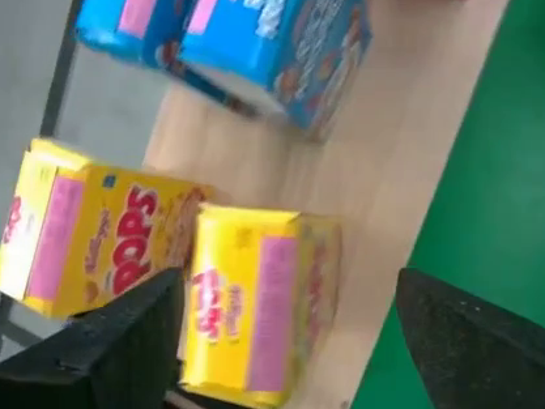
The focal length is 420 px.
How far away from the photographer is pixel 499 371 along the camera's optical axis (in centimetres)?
7.0

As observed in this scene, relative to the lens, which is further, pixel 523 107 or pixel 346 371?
pixel 523 107

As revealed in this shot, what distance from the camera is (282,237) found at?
5.80 inches

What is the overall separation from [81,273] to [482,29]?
0.825 feet

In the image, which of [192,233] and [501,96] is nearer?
[192,233]

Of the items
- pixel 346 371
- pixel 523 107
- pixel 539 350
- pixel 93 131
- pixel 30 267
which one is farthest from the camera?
pixel 93 131

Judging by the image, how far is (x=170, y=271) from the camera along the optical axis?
0.335 feet

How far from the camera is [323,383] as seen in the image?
264 millimetres

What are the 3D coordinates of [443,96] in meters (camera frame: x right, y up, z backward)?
(0.099, 0.063, -0.251)

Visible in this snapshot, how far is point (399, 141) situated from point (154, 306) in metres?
0.21

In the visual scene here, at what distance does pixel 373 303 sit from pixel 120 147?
4.321 feet

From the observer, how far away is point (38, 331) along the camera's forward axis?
1.46 m

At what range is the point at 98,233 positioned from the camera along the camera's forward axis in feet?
0.64

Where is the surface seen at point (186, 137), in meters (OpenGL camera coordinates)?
(-0.061, 0.047, -0.298)

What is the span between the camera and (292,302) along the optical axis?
14.9 centimetres

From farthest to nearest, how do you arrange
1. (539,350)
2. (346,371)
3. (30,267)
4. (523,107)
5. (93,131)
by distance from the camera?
(93,131) > (523,107) > (346,371) > (30,267) > (539,350)

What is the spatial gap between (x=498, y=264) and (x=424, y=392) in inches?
5.13

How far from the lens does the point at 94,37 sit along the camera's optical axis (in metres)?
0.17

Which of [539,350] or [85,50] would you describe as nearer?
[539,350]

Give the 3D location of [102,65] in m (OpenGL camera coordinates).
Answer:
(-0.593, 0.482, -1.453)

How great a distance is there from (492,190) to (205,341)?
1.025ft

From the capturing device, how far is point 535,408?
63mm

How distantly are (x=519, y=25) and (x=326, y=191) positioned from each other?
25.2 cm
